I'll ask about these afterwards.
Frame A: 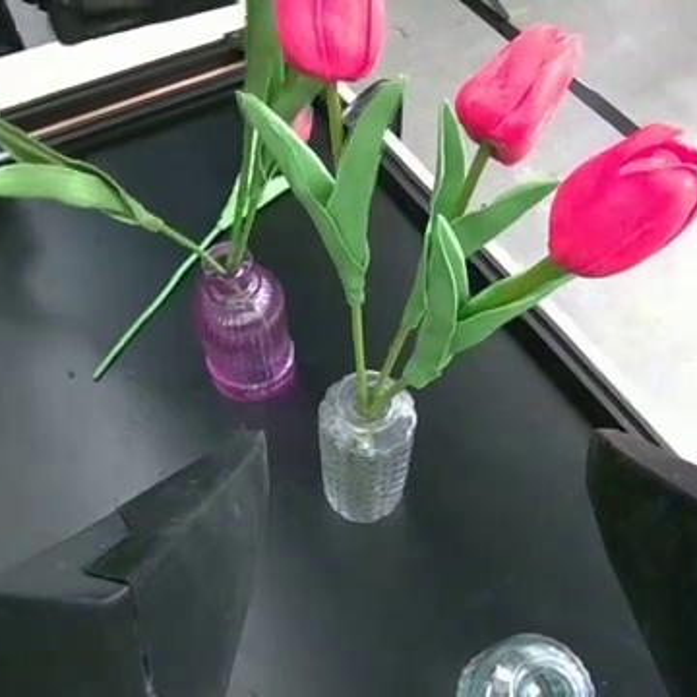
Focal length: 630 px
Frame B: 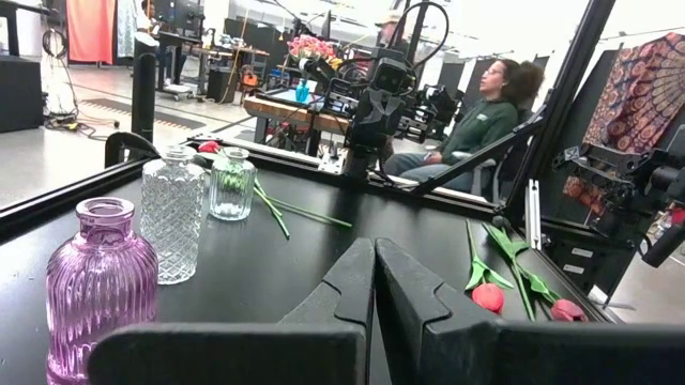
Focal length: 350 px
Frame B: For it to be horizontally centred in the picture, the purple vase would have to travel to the right.
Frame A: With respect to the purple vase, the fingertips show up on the right side of the frame.
